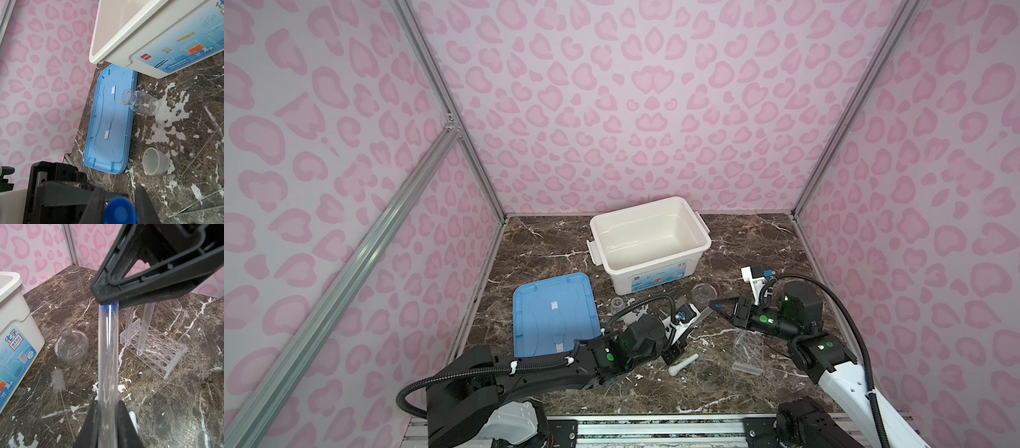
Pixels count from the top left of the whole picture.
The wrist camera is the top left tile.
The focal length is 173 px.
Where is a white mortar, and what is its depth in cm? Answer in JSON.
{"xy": [156, 165], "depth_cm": 32.4}
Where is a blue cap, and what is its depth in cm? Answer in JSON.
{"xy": [119, 218], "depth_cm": 8.6}
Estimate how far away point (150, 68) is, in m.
0.355
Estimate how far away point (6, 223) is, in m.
0.134
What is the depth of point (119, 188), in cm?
42.9
